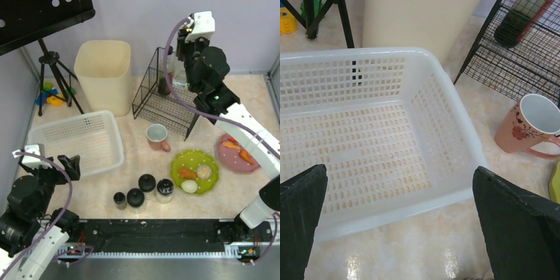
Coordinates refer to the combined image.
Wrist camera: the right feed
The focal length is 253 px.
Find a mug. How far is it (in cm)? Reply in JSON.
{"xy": [528, 124], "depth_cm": 40.3}
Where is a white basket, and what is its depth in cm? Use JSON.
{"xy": [321, 55], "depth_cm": 37.2}
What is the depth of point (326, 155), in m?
0.408
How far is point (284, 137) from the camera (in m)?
0.407
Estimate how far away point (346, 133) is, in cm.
43.4
